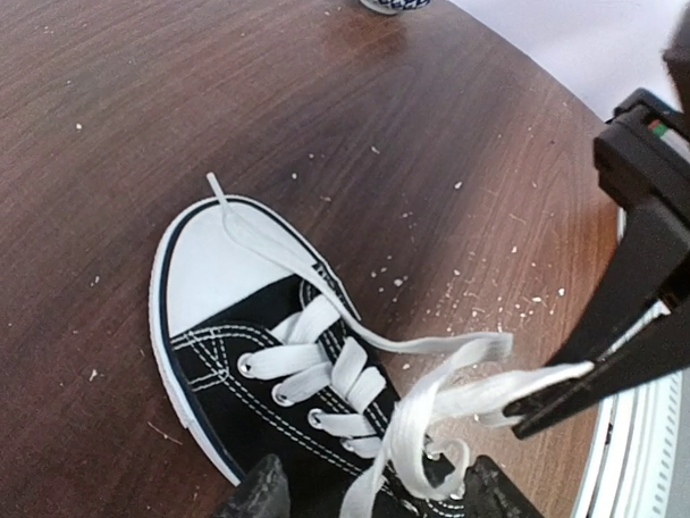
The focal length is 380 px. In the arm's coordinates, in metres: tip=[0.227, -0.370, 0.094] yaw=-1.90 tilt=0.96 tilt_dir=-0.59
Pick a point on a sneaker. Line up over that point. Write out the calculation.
Sneaker: at (233, 391)
Where the gripper would land: (328, 471)
Error right in the picture ~ -0.040 m
Error up in the picture ~ 0.028 m
Picture right, in the arm's axes = (cos(yaw), sin(yaw)) = (cos(-1.90), sin(-1.90)) = (-0.323, -0.946)
Picture up, in the arm's axes = (-sin(yaw), cos(yaw)) = (0.946, -0.323)
Move = error right * picture right + error up * picture up = -0.040 * (-0.323, -0.946) + 0.028 * (0.946, -0.323) = (0.039, 0.029) m
Goal = tip + move = (0.227, -0.370) + (0.039, 0.029) = (0.266, -0.341) m
Length of the move = sqrt(0.039**2 + 0.029**2) = 0.049 m
Lined up to begin with (within 0.02 m)? 0.049 >= 0.02, so no
